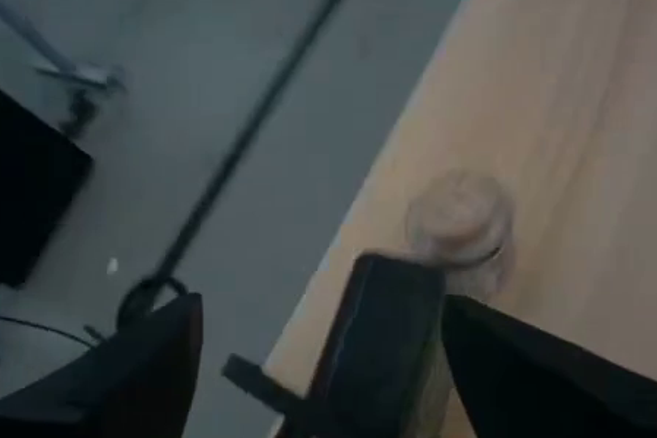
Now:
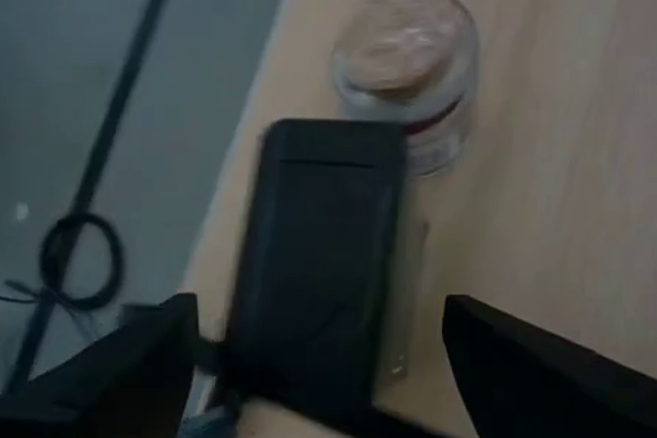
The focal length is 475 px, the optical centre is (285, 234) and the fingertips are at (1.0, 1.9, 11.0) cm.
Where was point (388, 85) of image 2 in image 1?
[445, 236]
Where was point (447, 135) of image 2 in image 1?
[487, 274]
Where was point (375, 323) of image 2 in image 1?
[408, 393]
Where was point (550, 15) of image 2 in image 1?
[579, 196]
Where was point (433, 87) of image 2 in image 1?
[476, 242]
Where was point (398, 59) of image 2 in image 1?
[452, 221]
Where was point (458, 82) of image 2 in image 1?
[495, 240]
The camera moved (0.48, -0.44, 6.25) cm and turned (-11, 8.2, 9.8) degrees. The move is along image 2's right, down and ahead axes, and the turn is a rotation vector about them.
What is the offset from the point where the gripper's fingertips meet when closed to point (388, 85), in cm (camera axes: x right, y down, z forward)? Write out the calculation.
In image 1: (445, 236)
Lens distortion: small
Corrected for the turn = (445, 236) rotated by (11, -8.2, -9.8) degrees = (365, 124)
Parallax in y = 124 - 85 = 39 px
Pixels from centre = 124 - 234 = -110 px
Depth = (focal length * move down - pixels from centre * move ahead) / parallax = (475 * (-0.44) - (-110) * 6.25) / 39 = (-209 - (-687.5)) / 39 = 478.5 / 39 = 12.3 cm
Right of the camera = (x - centre x) * depth / focal length = (388 - 285) * 12.3 / 475 = 2.7 cm
Down from the camera = (y - centre y) * depth / focal length = (85 - 234) * 12.3 / 475 = -3.9 cm
From the fingertips = (right, down, depth) - fingertips = (2.7, -3.9, 12.3) - (1.0, 1.9, 11.0) = (1.7, -5.8, 1.3) cm
Would the fingertips close on that exact spot? no
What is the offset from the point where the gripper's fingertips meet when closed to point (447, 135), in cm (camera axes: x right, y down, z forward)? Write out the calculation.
In image 1: (487, 274)
Lens distortion: small
Corrected for the turn = (487, 274) rotated by (11, -8.2, -9.8) degrees = (408, 155)
Parallax in x = 408 - 447 = -39 px
Pixels from centre = 408 - 285 = 123 px
Depth = (focal length * move right - pixels from centre * move ahead) / parallax = (475 * 0.48 - 123 * 6.25) / (-39) = (228 - 768.75) / (-39) = -540.75 / (-39) = 13.9 cm
Right of the camera = (x - centre x) * depth / focal length = (447 - 285) * 13.9 / 475 = 4.7 cm
Down from the camera = (y - centre y) * depth / focal length = (135 - 234) * 13.9 / 475 = -2.9 cm
From the fingertips = (right, down, depth) - fingertips = (4.7, -2.9, 13.9) - (1.0, 1.9, 11.0) = (3.7, -4.8, 2.9) cm
Would the fingertips close on that exact spot? no
